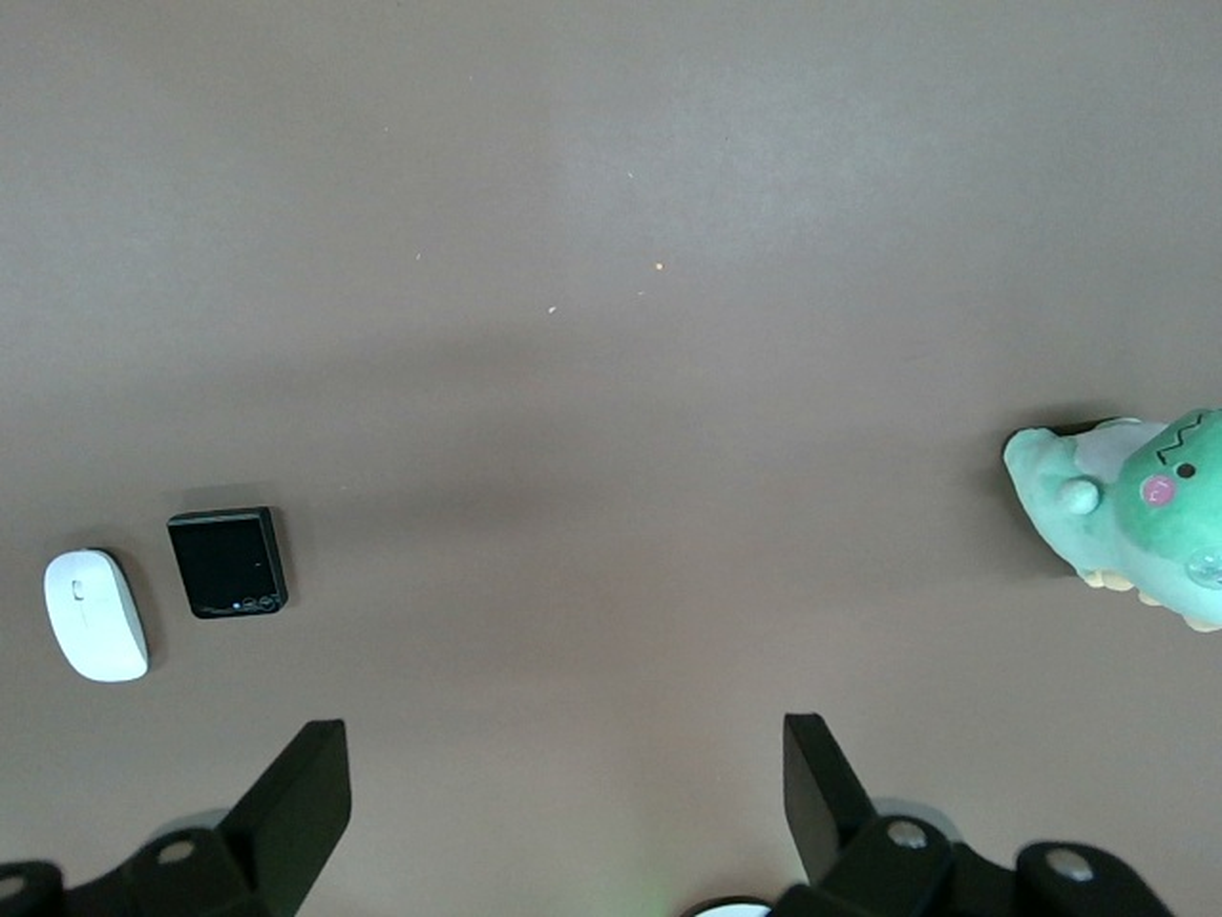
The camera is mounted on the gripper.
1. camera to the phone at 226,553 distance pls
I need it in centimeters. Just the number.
54.9
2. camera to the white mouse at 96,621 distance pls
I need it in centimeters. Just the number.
55.3
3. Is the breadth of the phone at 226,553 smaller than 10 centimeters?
Yes.
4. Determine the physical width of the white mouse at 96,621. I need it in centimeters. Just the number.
5.9
